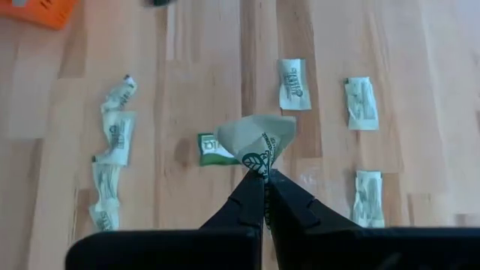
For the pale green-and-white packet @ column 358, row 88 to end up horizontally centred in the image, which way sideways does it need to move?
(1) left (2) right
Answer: (1)
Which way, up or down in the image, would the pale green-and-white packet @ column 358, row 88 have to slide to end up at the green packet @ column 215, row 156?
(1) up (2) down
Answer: (2)
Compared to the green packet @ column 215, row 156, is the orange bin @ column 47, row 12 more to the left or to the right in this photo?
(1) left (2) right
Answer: (1)
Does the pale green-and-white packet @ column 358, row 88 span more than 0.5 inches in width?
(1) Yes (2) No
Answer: (1)
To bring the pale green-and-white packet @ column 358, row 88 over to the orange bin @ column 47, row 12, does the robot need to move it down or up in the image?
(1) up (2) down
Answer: (1)
